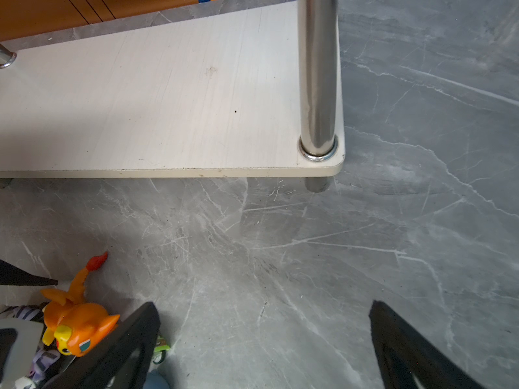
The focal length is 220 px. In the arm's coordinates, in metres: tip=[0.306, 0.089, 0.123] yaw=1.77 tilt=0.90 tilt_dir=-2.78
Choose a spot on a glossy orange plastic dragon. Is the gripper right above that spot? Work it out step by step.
Glossy orange plastic dragon: at (78, 322)
Where the gripper would land: (290, 304)
Gap right in the picture ≈ -0.181 m
Gap up in the picture ≈ -0.014 m
Picture right, in the arm's axes = (cos(yaw), sin(yaw)) = (cos(1.77), sin(1.77)) = (-0.198, 0.980)
Picture up, in the arm's axes = (-sin(yaw), cos(yaw)) = (-0.980, -0.198)
Move = gap right * picture right + gap up * picture up = -0.181 * (-0.198, 0.980) + (-0.014) * (-0.980, -0.198) = (0.050, -0.175) m
Goal = tip + move = (0.306, 0.089) + (0.050, -0.175) = (0.356, -0.086) m
Distance to move = sqrt(0.050^2 + (-0.175)^2) = 0.182 m
Lined up (within 0.02 m)? 0.182 >= 0.02, so no
